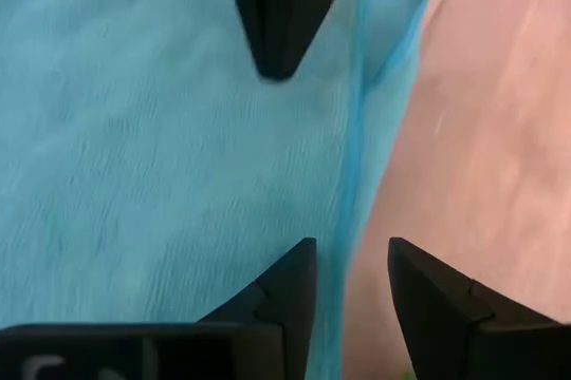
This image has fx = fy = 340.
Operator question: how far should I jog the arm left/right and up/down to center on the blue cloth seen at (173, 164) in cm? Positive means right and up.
(-7.0, +2.0)
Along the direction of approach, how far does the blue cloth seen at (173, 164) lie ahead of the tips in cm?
3.2
